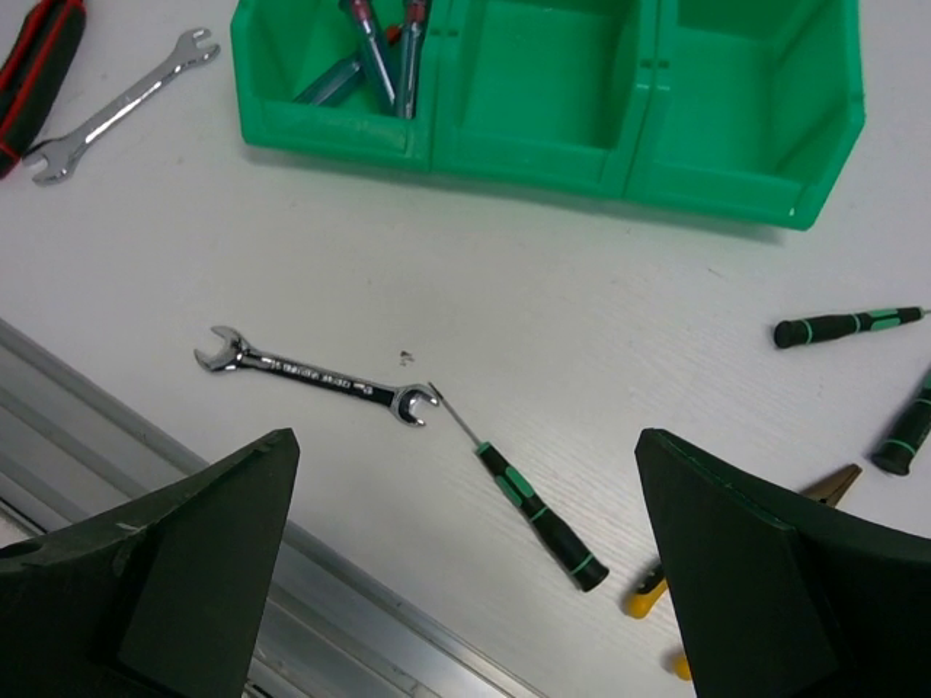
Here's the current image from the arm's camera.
Along the gripper's pointing direction, the silver wrench at (x=63, y=151) lies ahead of the fingertips by 0.274m.
The gap from the gripper tips to the green tray at (x=719, y=108) is around 0.370m.
Distance from the claw tips to the black-and-green screwdriver at (x=554, y=531) is estimated at 0.186m.
Relative to my fingers, the silver wrench at (x=63, y=151) is on my left.
Along where the gripper points, the separation between its tips and the green-and-black screwdriver at (x=793, y=333) is 0.157m.
